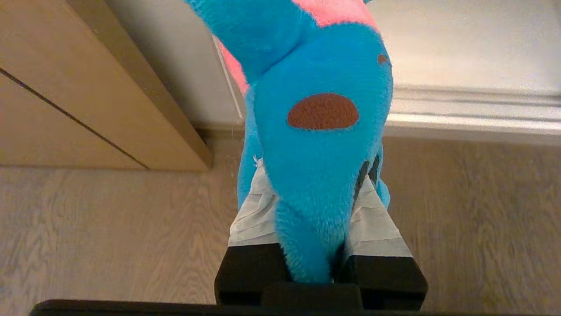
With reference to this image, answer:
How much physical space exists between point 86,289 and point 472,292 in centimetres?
83.3

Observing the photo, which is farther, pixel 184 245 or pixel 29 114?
pixel 184 245

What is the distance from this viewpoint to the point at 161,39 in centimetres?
42.6

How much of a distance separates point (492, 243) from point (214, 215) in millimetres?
630

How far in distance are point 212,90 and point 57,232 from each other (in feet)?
1.667

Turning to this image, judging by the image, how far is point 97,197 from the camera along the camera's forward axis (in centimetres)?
67.9

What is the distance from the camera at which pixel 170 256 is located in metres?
0.632

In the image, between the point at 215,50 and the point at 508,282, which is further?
the point at 508,282

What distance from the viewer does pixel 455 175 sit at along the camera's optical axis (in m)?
0.679

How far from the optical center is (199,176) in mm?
689

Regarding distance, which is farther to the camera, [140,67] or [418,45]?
[418,45]

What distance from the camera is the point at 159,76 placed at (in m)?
0.508

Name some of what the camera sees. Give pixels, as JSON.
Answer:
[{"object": "teal-blue plush toy", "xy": [320, 145]}]

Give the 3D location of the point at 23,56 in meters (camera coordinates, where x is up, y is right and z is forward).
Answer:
(0.117, -0.285, 0.310)

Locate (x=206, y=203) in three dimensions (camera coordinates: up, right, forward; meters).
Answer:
(-0.097, -0.178, 0.669)

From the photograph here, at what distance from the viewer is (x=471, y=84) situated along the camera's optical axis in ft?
2.246

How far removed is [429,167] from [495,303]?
311mm

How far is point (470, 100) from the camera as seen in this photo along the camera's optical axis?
0.680 meters
